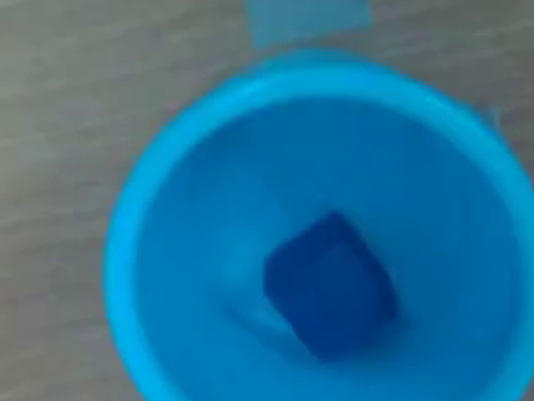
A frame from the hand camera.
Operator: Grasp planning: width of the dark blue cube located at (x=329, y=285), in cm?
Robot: 3.0
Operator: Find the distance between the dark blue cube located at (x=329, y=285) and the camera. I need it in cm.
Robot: 29.4
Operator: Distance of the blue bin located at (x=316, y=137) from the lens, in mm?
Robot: 313
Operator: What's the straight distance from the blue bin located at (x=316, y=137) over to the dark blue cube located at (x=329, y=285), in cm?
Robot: 4.2
